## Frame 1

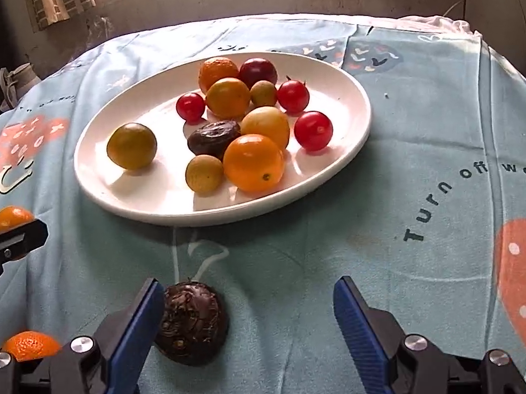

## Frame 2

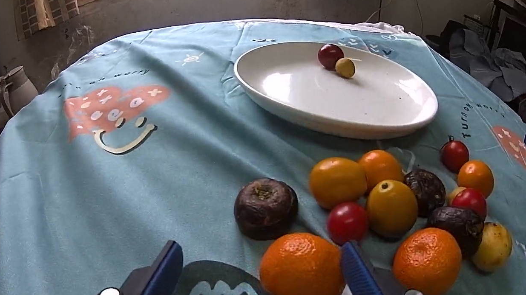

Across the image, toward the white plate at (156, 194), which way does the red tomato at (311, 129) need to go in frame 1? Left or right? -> left
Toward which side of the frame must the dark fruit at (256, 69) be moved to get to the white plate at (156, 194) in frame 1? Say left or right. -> left
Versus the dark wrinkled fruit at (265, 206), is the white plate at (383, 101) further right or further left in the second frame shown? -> right
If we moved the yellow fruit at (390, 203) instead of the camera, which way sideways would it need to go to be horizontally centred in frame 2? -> left
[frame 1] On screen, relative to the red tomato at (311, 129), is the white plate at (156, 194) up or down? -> down
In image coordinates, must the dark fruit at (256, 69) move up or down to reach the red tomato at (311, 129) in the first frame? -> down
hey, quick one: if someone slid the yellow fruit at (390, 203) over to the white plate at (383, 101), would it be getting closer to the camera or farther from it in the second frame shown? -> farther
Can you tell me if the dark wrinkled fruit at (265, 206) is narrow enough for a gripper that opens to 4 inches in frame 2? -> yes
